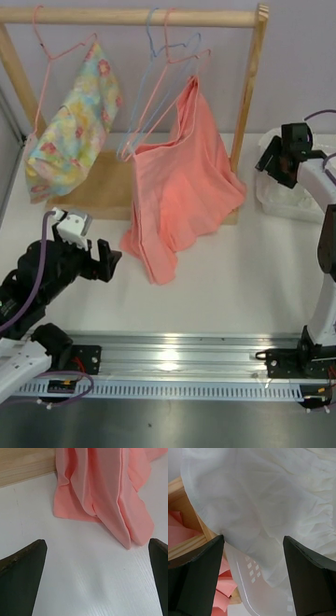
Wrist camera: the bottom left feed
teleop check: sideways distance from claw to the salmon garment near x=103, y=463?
5 mm right
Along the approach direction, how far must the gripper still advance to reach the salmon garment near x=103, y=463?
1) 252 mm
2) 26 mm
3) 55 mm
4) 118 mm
4) 118 mm
